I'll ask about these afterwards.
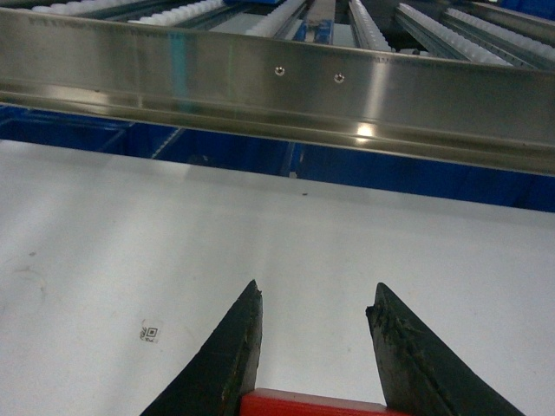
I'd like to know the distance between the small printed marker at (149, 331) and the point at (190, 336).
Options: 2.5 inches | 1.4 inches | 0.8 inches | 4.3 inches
1.4 inches
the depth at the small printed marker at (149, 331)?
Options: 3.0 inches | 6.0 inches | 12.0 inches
12.0 inches
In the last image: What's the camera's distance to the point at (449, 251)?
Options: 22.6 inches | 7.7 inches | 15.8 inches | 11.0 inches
15.8 inches
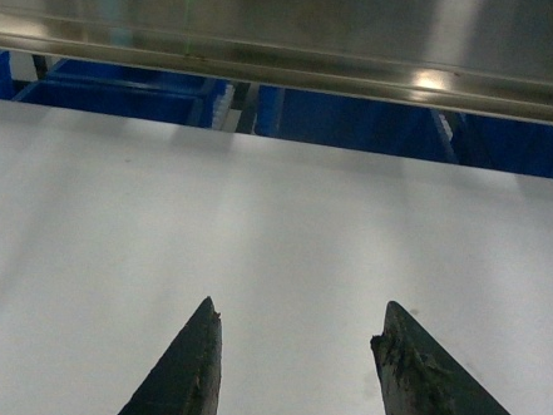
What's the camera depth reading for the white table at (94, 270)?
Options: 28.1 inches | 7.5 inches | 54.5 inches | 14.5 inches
14.5 inches
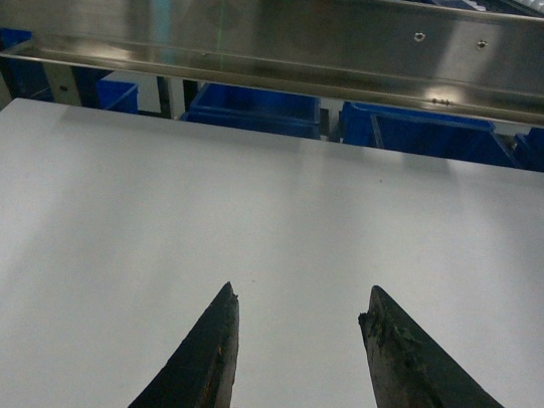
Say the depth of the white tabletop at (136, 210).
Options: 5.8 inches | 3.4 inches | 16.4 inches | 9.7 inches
16.4 inches
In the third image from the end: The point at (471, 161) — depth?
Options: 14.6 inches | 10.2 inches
14.6 inches
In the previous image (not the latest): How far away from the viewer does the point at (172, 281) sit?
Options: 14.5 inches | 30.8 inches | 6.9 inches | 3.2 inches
14.5 inches
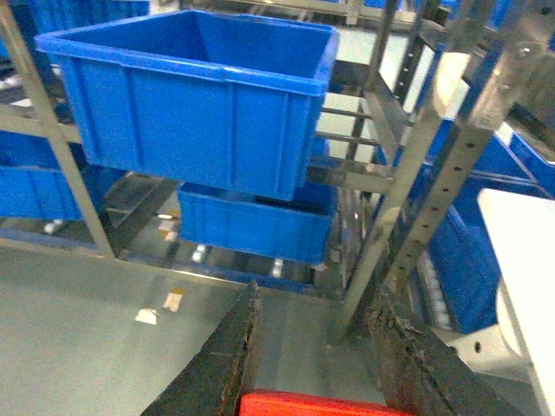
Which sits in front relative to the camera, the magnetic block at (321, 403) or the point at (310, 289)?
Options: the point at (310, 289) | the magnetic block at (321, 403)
the magnetic block at (321, 403)
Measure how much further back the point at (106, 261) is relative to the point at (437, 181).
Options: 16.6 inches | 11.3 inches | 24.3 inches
11.3 inches
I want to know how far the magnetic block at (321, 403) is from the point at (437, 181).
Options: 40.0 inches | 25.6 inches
25.6 inches
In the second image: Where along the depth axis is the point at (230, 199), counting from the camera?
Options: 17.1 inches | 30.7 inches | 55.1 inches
17.1 inches
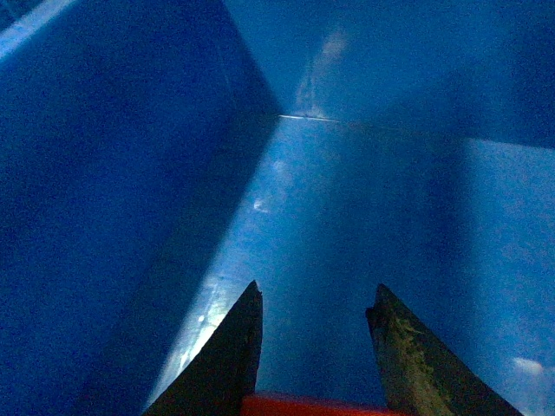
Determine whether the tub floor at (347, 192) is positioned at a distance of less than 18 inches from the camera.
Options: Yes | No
Yes
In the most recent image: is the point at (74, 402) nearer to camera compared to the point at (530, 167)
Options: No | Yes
Yes
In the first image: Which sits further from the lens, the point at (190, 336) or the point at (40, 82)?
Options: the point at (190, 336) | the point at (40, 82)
the point at (40, 82)
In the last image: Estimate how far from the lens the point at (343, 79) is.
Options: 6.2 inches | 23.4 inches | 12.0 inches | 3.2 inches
12.0 inches
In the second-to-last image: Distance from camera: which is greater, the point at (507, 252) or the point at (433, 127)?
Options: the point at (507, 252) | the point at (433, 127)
the point at (433, 127)
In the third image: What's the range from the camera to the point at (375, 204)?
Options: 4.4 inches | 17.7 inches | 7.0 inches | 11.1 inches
17.7 inches
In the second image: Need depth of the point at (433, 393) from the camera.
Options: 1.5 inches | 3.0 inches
3.0 inches
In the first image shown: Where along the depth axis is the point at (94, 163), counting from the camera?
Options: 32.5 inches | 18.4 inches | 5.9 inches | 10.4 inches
18.4 inches
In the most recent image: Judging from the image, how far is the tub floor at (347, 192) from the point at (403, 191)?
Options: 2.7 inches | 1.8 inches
1.8 inches
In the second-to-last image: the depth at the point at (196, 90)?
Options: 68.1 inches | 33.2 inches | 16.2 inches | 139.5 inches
16.2 inches
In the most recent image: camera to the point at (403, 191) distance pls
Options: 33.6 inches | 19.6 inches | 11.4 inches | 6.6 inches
11.4 inches
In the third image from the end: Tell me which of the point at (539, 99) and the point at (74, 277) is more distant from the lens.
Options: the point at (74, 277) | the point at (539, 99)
the point at (539, 99)
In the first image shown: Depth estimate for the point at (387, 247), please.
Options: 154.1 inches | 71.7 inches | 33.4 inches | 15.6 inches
15.6 inches
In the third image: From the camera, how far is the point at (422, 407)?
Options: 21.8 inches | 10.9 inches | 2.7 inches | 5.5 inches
2.7 inches
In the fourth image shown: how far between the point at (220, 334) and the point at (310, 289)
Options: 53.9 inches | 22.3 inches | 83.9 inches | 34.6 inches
34.6 inches
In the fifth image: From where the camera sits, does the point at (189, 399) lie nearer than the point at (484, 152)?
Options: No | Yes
Yes
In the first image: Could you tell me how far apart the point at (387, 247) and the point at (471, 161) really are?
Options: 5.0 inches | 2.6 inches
5.0 inches
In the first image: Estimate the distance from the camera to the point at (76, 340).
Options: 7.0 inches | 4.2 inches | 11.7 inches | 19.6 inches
11.7 inches
